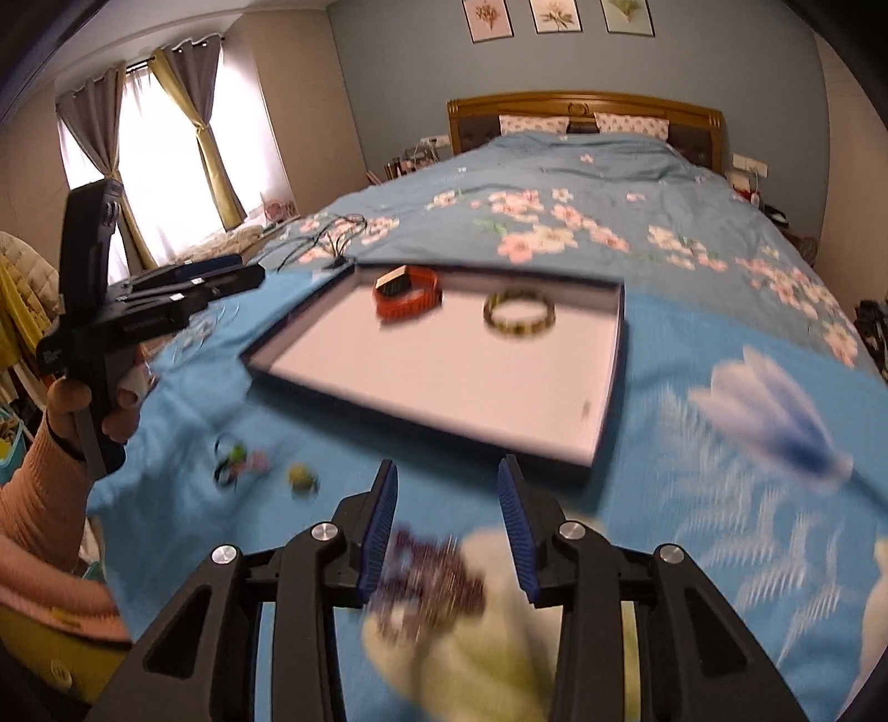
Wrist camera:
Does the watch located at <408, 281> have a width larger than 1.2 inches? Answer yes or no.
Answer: yes
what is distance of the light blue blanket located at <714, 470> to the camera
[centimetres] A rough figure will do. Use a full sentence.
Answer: Along the camera's viewing axis, the light blue blanket located at <714, 470> is 15 centimetres out.
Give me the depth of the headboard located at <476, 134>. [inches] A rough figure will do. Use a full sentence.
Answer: Looking through the camera, the headboard located at <476, 134> is about 72 inches away.
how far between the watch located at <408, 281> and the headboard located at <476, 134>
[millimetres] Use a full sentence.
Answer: The distance of the watch located at <408, 281> from the headboard located at <476, 134> is about 2156 millimetres.
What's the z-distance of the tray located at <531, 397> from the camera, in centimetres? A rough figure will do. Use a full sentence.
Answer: In this image, the depth of the tray located at <531, 397> is roughly 22 centimetres.
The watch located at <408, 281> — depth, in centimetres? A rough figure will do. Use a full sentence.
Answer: The watch located at <408, 281> has a depth from the camera of 35 centimetres.
